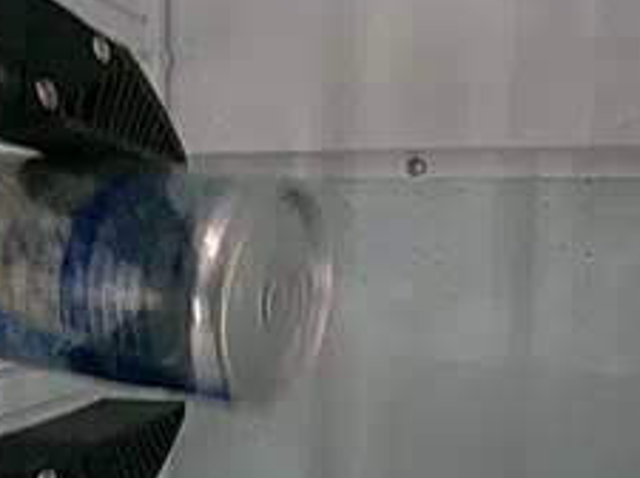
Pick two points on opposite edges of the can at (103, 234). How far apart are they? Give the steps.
Physical size ≈ 4.9 cm
Edges: (82, 371), (115, 160)
Size in pixels = √((115 - 82)² + (371 - 160)²) = 214 px
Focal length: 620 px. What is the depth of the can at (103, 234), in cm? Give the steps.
Depth = focal length × physical size / size in pixels = 620 × 4.9 / 214 = 14.2 cm
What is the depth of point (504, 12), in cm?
25.7
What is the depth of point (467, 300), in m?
0.284
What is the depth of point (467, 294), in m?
0.284
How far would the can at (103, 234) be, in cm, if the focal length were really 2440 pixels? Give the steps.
Depth = focal length × physical size / size in pixels = 2440 × 4.9 / 214 = 55.9 cm
